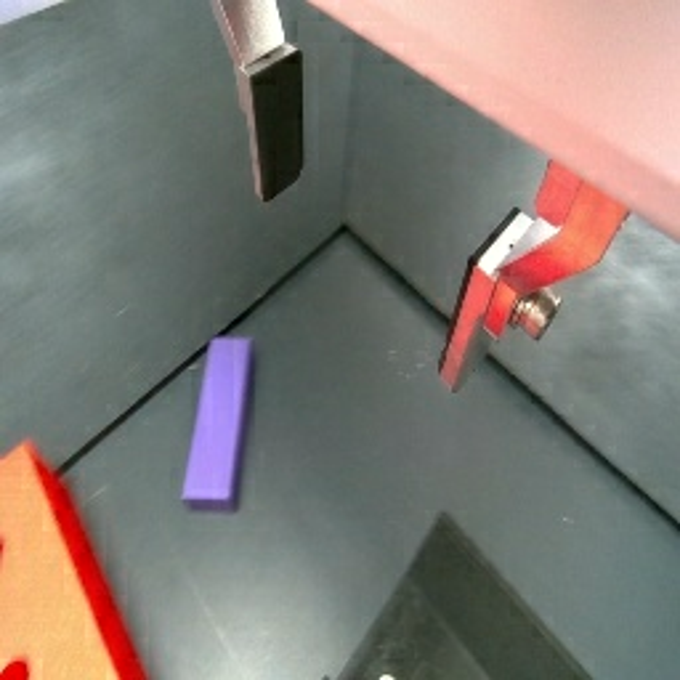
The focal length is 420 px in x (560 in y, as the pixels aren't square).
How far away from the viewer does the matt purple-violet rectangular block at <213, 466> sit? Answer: about 28.2 cm
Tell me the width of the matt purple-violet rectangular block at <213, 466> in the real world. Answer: about 3.3 cm
